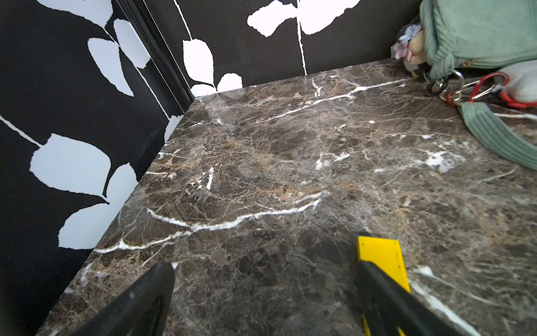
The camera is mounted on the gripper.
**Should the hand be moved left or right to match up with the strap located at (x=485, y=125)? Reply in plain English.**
Looks like right.

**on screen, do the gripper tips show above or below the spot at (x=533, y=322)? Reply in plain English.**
In the image, the gripper tips are above the spot at (x=533, y=322).

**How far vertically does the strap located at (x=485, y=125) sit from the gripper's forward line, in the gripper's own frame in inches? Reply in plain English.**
1.2 in up in the tool frame.

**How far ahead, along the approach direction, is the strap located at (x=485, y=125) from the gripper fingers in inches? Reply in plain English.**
5.4 in.

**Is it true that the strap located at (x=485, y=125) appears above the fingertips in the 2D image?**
Yes.

